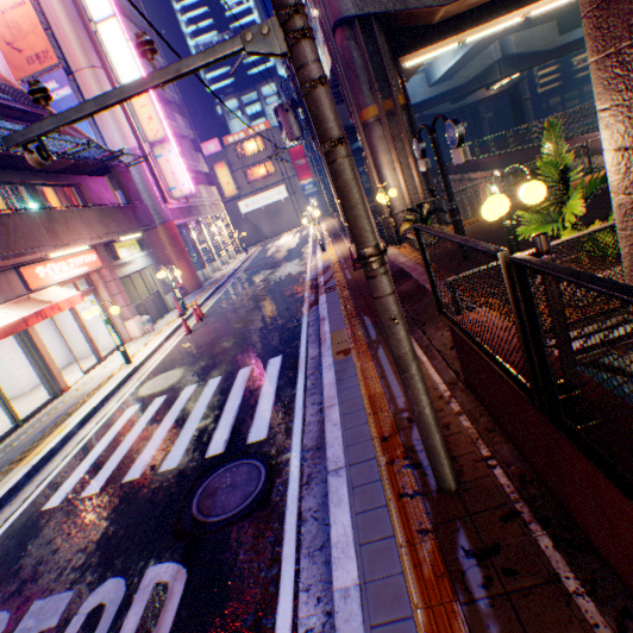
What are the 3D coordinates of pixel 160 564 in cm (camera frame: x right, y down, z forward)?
(-179, 280, 449)

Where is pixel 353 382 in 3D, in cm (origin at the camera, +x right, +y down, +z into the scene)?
(60, 105, 627)

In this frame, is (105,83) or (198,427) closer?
(198,427)

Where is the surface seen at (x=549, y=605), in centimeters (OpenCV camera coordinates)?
(154, 190, 267)

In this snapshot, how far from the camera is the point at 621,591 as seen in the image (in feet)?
8.41

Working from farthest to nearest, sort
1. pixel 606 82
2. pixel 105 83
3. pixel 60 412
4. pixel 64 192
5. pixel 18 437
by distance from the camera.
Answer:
pixel 105 83 → pixel 64 192 → pixel 60 412 → pixel 18 437 → pixel 606 82

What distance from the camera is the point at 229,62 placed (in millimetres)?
65218

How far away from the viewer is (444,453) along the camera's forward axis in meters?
3.63

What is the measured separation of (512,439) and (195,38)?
81885mm

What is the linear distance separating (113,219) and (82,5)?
15.5 m

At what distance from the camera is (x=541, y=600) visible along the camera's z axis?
2.71 metres

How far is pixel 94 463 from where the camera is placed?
739 cm

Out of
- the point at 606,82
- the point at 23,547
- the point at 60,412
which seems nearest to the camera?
the point at 606,82

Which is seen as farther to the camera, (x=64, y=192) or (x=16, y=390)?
(x=64, y=192)

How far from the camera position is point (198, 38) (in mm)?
63968

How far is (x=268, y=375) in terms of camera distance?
830cm

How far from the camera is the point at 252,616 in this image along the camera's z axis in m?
3.54

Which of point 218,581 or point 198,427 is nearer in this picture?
point 218,581

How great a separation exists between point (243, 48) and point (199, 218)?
91.5 feet

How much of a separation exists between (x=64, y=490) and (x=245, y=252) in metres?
32.1

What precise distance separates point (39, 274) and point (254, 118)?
66.6m

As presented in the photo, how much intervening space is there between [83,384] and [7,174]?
7.42 metres

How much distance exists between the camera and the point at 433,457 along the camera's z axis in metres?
3.64
